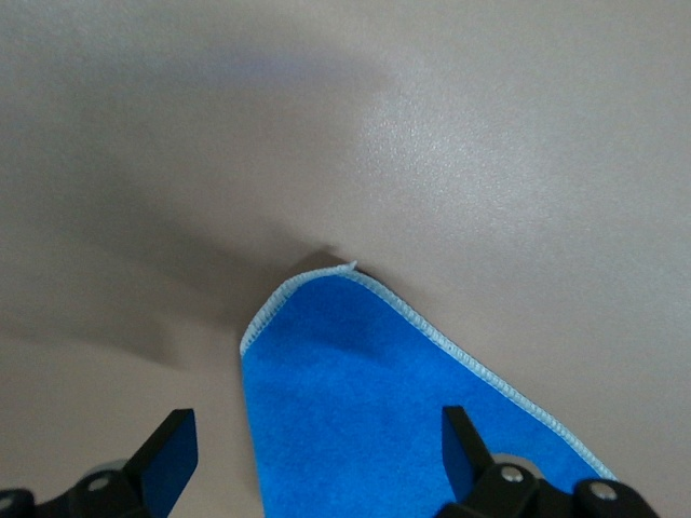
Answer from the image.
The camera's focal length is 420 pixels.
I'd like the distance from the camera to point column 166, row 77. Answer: Looks like 6.0 in.
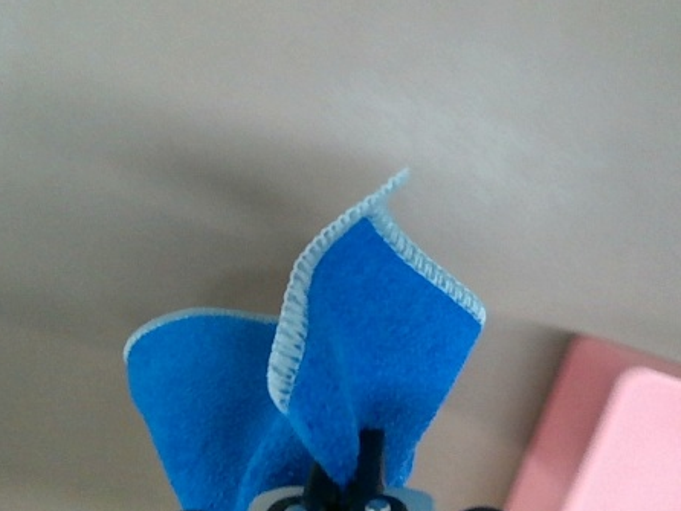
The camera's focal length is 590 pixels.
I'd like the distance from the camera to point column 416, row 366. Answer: Looks like 6.0 in.
